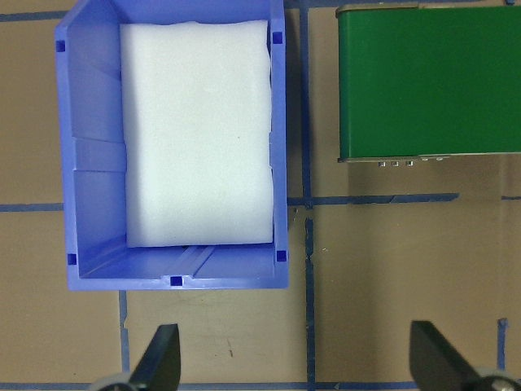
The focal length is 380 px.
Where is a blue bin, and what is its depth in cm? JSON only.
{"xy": [102, 262], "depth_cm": 38.2}
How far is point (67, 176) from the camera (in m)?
0.34
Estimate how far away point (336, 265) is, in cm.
46.9
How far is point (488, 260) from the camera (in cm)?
46.0
